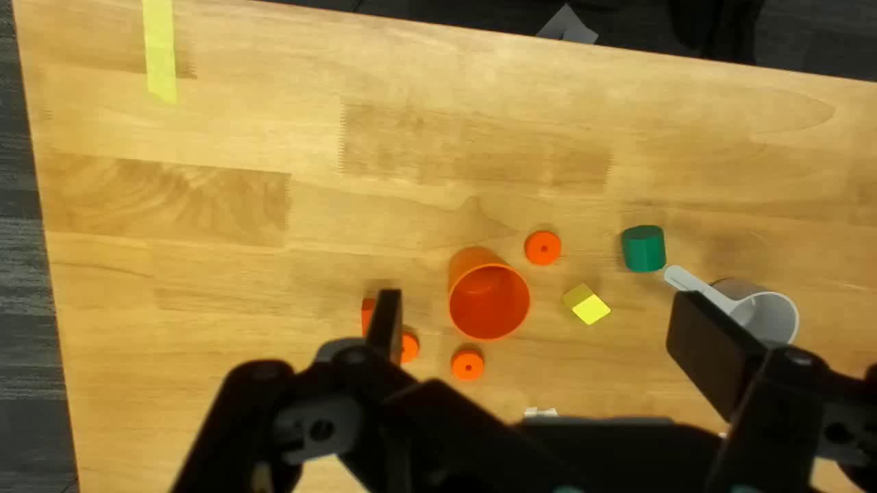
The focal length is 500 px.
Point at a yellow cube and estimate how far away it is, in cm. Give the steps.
Location: (583, 302)
Edges: (571, 290), (600, 318)
Apparent size = √((600 − 571)² + (318 − 290)²) = 40 px
Physical size ≈ 4.1 cm
Depth = focal length × physical size ÷ apparent size = 500 × 4.1 ÷ 40 = 51.2 cm
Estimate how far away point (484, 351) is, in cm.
56.5
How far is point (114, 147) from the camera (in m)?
0.46
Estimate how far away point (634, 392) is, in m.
0.60
